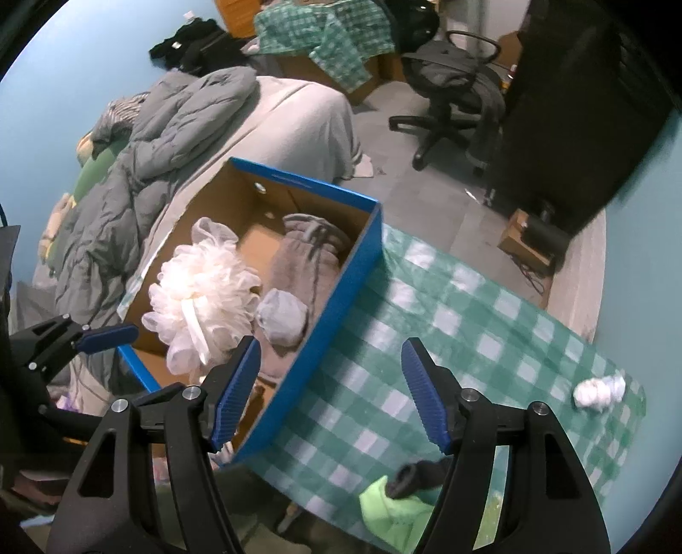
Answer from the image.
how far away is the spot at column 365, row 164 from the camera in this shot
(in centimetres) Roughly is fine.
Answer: 126
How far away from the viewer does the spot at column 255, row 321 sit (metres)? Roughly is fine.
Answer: 0.30
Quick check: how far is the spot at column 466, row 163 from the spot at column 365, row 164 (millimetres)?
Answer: 543
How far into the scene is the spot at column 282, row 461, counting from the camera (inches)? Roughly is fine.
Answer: 11
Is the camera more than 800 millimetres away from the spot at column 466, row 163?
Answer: yes
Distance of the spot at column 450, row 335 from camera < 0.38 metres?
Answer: yes
